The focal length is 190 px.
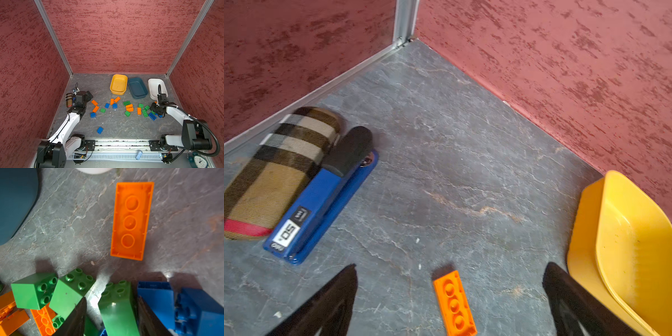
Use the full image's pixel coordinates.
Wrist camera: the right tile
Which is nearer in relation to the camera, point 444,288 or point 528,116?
point 444,288

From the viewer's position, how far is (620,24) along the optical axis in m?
0.310

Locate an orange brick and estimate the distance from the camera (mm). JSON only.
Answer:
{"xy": [456, 302], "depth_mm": 225}

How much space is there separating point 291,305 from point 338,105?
246 mm

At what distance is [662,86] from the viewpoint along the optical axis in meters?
0.335

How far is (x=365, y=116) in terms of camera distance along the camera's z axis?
0.310m

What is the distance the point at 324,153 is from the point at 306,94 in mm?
190

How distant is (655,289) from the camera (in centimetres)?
31.1

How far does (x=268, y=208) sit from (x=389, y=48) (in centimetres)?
43.2

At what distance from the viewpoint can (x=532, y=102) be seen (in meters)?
0.465

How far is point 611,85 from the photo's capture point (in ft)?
1.210

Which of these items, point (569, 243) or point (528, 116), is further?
point (528, 116)

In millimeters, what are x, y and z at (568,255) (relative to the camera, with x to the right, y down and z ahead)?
(200, 135, 311)

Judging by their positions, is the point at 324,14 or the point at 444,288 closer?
the point at 444,288

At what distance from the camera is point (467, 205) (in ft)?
0.983

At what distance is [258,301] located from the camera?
179 mm

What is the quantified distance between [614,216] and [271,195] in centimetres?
58.2

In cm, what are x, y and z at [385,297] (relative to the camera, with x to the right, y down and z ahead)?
(-7.0, 13.5, 21.3)
